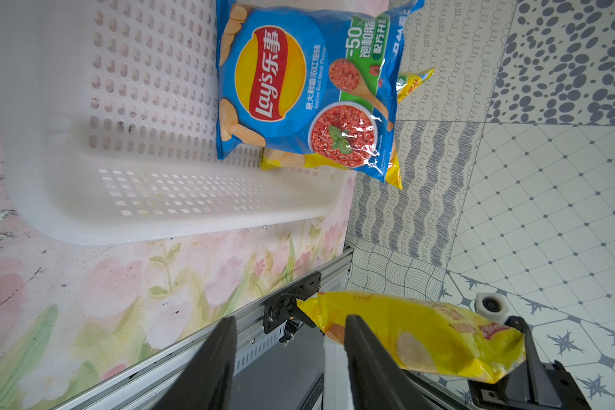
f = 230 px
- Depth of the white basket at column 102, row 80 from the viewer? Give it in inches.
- 7.9 inches
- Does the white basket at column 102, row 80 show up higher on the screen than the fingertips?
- yes
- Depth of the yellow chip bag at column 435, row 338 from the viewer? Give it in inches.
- 8.4 inches
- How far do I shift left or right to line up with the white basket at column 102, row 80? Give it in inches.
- left 6.5 inches
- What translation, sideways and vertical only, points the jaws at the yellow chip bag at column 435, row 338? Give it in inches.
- right 5.3 inches / down 4.5 inches
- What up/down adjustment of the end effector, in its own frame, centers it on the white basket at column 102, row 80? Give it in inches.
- up 3.3 inches
